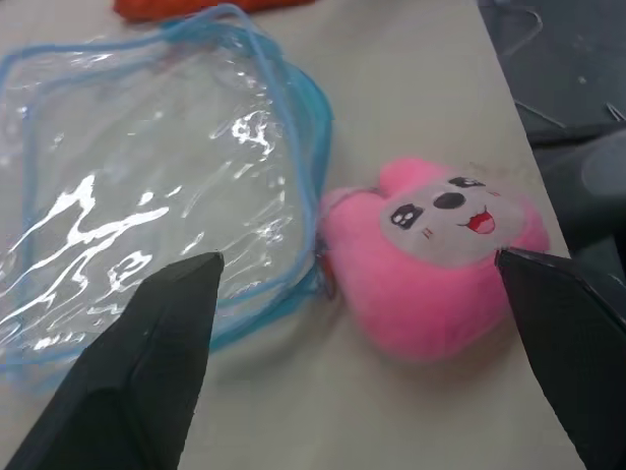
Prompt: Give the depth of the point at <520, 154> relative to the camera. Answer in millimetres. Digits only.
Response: 228

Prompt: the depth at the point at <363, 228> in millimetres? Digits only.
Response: 160

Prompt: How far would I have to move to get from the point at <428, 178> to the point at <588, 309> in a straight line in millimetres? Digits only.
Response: 110

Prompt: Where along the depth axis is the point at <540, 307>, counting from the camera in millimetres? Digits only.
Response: 82

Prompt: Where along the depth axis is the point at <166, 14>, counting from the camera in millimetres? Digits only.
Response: 344

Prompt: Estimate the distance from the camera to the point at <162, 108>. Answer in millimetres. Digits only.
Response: 287

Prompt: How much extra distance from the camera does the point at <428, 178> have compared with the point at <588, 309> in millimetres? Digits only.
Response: 103

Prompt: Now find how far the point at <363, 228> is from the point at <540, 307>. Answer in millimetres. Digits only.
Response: 84

